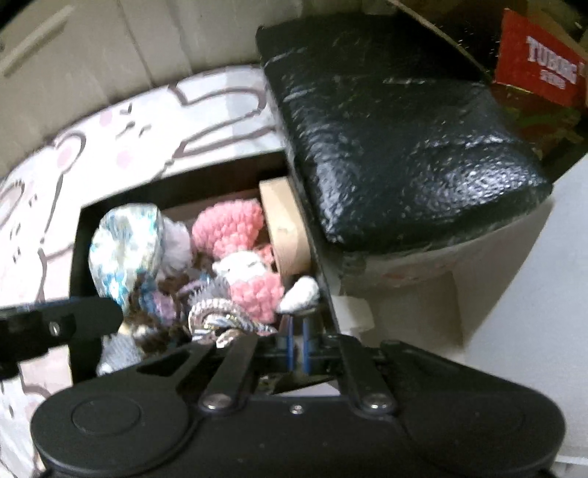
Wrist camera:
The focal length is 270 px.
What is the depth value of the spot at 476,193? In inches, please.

Roughly 7.1 in.

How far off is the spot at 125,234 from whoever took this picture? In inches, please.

Approximately 6.9 in.

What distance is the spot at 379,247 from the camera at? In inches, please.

Maybe 7.1 in.

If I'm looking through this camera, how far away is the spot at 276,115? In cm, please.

Somewhere near 26.9 cm.

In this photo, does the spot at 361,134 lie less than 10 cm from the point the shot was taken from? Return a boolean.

False

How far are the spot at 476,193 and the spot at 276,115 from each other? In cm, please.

Estimated: 21.4 cm.

